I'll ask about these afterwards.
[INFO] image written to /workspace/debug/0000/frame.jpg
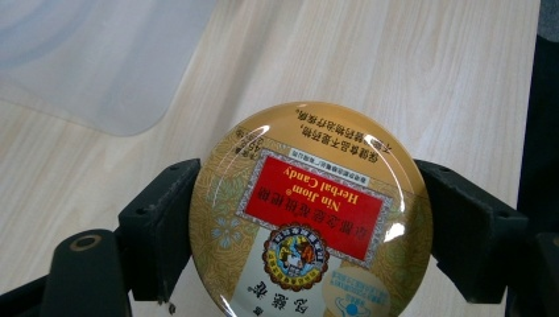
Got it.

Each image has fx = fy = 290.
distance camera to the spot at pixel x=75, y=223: 172 millimetres
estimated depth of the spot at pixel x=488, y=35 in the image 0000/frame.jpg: 203 millimetres
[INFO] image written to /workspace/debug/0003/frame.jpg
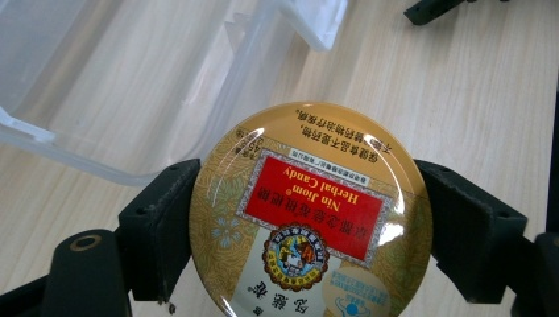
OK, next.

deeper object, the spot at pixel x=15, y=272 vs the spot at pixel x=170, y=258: The spot at pixel x=15, y=272
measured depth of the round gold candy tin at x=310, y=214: 78 millimetres
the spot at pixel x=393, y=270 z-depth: 77 millimetres
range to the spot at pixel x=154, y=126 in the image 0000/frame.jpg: 187 millimetres
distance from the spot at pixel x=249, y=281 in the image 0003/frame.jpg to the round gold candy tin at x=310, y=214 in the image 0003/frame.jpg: 24 millimetres
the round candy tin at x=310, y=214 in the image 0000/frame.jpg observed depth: 77 millimetres
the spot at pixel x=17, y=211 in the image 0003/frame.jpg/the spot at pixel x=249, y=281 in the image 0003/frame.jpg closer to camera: The spot at pixel x=249, y=281 in the image 0003/frame.jpg
